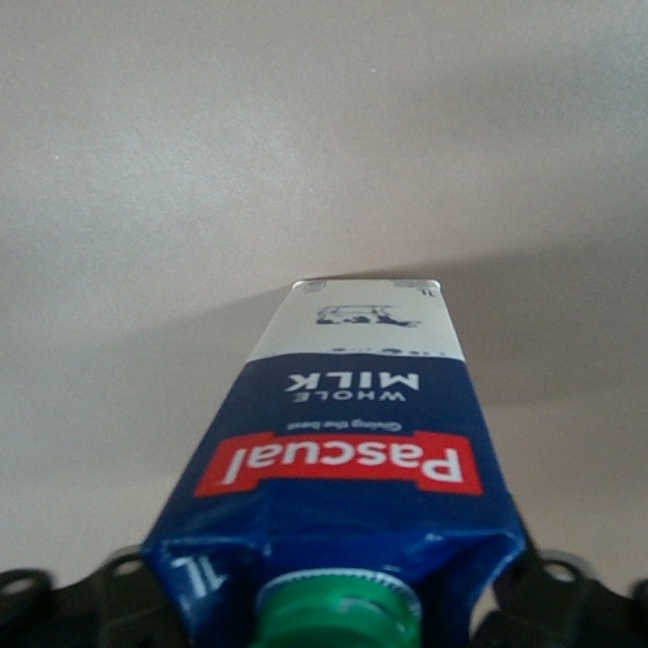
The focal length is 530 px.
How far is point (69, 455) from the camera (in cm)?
29.8
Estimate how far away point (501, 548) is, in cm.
9.4
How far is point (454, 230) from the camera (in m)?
0.255
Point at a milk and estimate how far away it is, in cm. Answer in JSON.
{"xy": [347, 461], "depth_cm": 11.0}
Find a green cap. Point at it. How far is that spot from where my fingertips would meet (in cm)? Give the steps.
Where the fingertips would meet: pixel (358, 527), depth ≈ 16.4 cm
Green cap: pixel (339, 610), depth ≈ 9.1 cm
Forward = object depth − fingertip depth = 9.1 − 16.4 = -7.3 cm
Right of the fingertips ≈ 0.1 cm
Down from the fingertips ≈ -1.3 cm
Distance = √(forward² + right² + down²) = √((-7.3)² + 0.1² + (-1.3)²) = 7.4 cm
